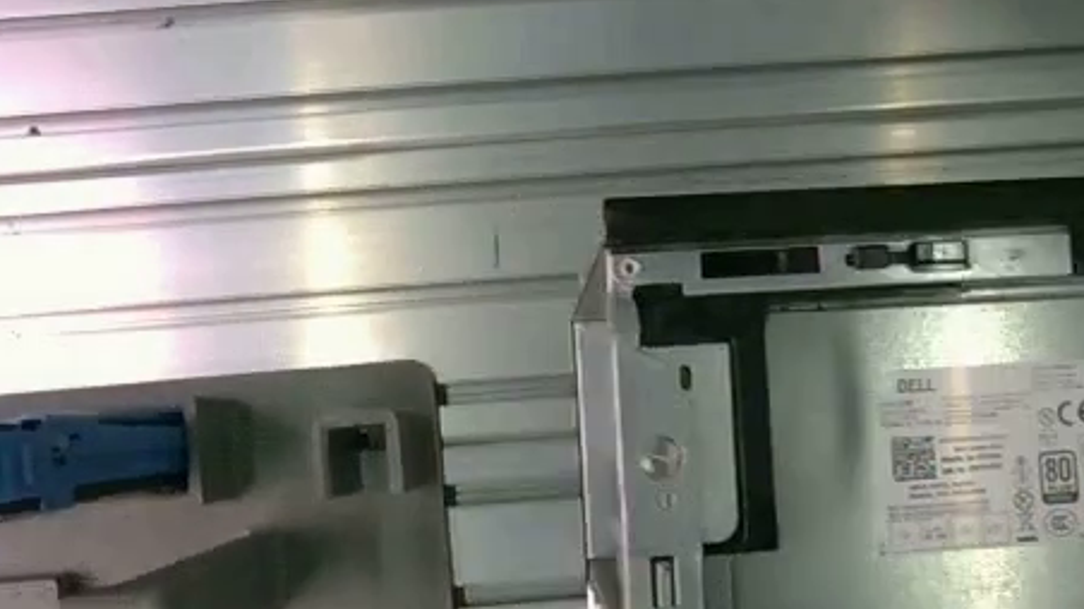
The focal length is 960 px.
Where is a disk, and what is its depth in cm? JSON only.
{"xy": [58, 463], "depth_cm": 24.3}
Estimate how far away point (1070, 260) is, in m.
0.214
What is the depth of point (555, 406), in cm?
37.8
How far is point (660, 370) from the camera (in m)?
0.207
